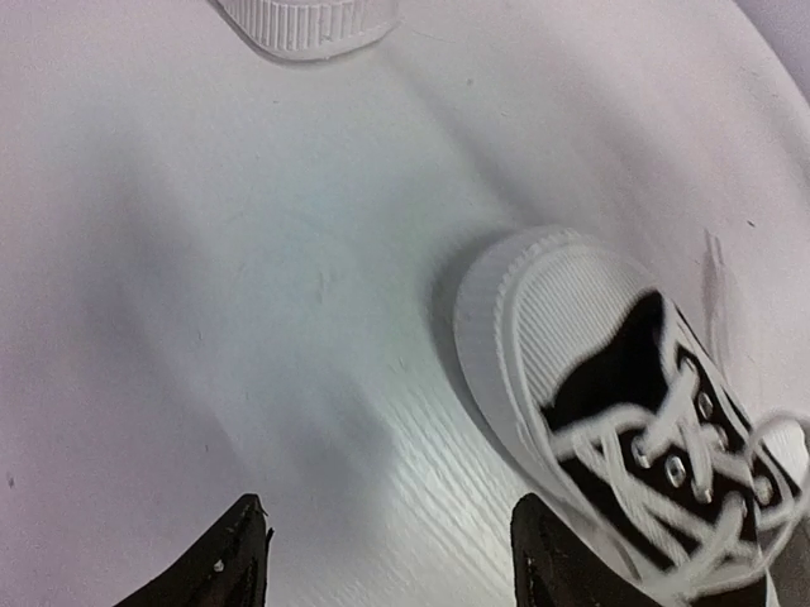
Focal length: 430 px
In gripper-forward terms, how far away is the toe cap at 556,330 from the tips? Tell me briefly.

Close to 5.0 cm.

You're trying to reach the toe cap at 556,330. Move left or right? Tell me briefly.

Easy: right.

